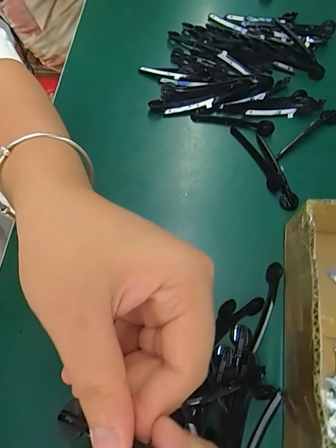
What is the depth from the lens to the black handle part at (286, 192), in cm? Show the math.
Opposite edges: (256, 135), (294, 210)
Physical span parallel to the image plane ≈ 7.1 cm
Apparent span = sqrt((294 - 256)^2 + (210 - 135)^2) = 84 px
Focal length ≈ 300 px
Distance from the camera = focal length * physical span / apparent span = 300 * 7.1 / 84 = 25.4 cm
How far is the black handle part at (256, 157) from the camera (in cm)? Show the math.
Opposite edges: (233, 126), (277, 192)
Physical span parallel to the image plane ≈ 6.8 cm
Apparent span = sqrt((277 - 233)^2 + (192 - 126)^2) = 79 px
Distance from the camera = focal length * physical span / apparent span = 300 * 6.8 / 79 = 25.8 cm
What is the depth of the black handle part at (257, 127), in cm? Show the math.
Opposite edges: (193, 121), (274, 129)
Physical span parallel to the image plane ≈ 7.5 cm
Apparent span = sqrt((274 - 193)^2 + (129 - 121)^2) = 81 px
Distance from the camera = focal length * physical span / apparent span = 300 * 7.5 / 81 = 27.8 cm
